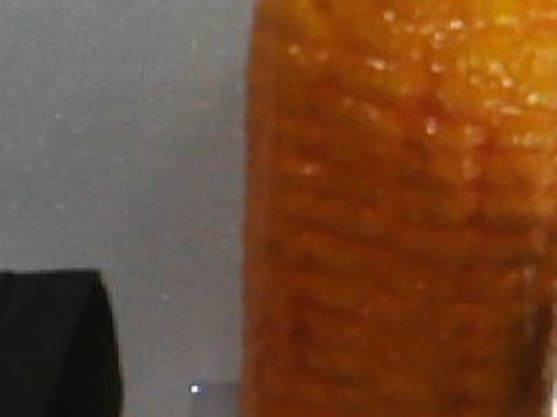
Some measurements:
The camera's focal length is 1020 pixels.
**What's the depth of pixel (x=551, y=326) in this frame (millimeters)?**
About 120 mm from the camera.

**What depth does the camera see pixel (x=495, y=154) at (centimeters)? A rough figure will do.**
Roughly 11 cm.

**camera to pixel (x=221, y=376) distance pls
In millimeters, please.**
Pixel (x=221, y=376) sits about 169 mm away.

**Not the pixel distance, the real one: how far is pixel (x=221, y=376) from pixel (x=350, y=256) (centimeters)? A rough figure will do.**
About 6 cm.

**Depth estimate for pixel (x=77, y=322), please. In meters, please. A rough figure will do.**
Around 0.10 m.

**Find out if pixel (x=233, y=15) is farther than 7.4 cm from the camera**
Yep

